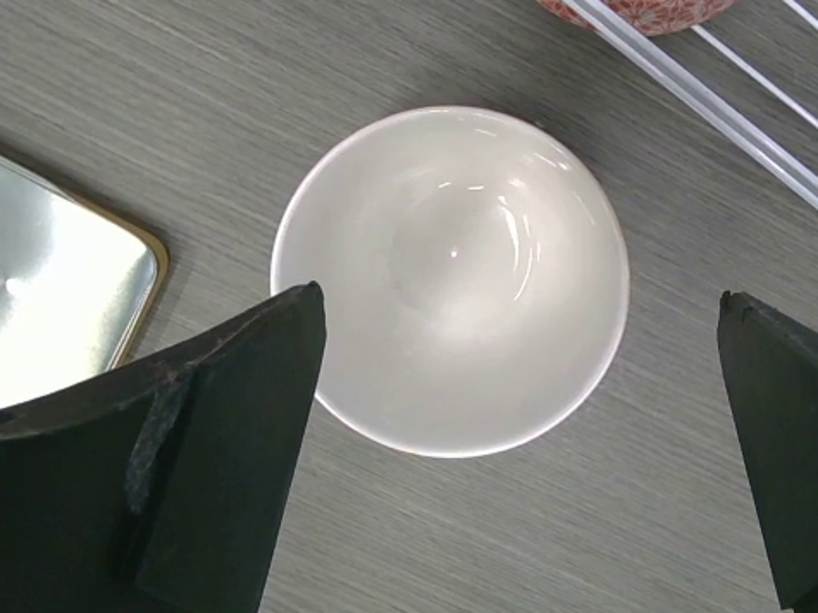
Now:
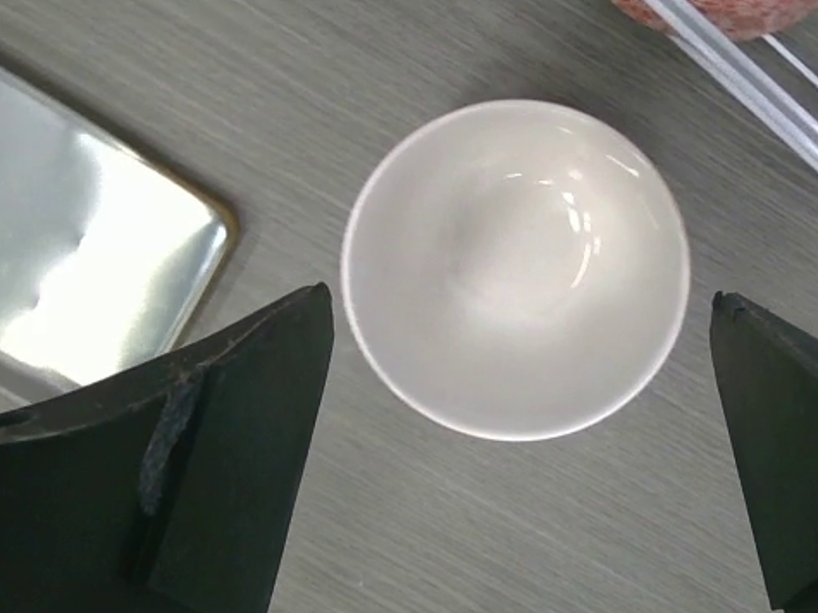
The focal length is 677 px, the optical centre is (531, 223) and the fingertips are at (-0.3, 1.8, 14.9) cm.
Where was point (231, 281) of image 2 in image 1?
[167, 312]
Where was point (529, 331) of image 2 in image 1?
[477, 342]
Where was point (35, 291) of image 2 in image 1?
out of view
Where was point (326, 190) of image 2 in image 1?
[259, 211]
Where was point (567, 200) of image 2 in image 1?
[503, 204]
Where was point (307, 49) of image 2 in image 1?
[229, 67]
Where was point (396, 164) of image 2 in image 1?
[322, 178]
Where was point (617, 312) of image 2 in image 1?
[562, 316]
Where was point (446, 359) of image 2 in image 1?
[391, 378]
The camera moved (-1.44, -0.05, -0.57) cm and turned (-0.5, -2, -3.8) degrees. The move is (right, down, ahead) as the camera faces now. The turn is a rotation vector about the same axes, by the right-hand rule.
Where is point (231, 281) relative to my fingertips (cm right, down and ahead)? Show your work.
Same point in image 1: (167, 312)
Lens distortion: small
Without the rotation = (167, 312) rotated by (0.5, 2, 3.8) degrees = (192, 281)
Parallax in x = 192 - 231 = -39 px
Pixels from centre = 192 - 531 = -339 px
Depth = (focal length * move right - pixels from centre * move ahead) / parallax = (677 * (-1.44) - (-339) * (-0.57)) / (-39) = (-974.88 - 193.23) / (-39) = -1168.11 / (-39) = 30.0 cm
Right of the camera = (x - centre x) * depth / focal length = (231 - 531) * 30.0 / 677 = -13.3 cm
Down from the camera = (y - centre y) * depth / focal length = (281 - 223) * 30.0 / 677 = 2.6 cm
Offset = (right, down, depth) - fingertips = (-13.3, 2.6, 30.0) - (-0.3, 1.8, 14.9) = (-13.0, 0.8, 15.1) cm
Between the fingers? no
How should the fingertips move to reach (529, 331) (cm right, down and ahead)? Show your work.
Same point in image 1: (477, 342)
Lens distortion: small
Without the rotation = (477, 342) rotated by (0.5, 2, 3.8) degrees = (493, 333)
Parallax in x = 493 - 529 = -36 px
Pixels from centre = 493 - 531 = -38 px
Depth = (focal length * move right - pixels from centre * move ahead) / parallax = (677 * (-1.44) - (-38) * (-0.57)) / (-36) = (-974.88 - 21.66) / (-36) = -996.54 / (-36) = 27.7 cm
Right of the camera = (x - centre x) * depth / focal length = (529 - 531) * 27.7 / 677 = -0.1 cm
Down from the camera = (y - centre y) * depth / focal length = (331 - 223) * 27.7 / 677 = 4.4 cm
Offset = (right, down, depth) - fingertips = (-0.1, 4.4, 27.7) - (-0.3, 1.8, 14.9) = (0.2, 2.6, 12.8) cm
Between the fingers? no
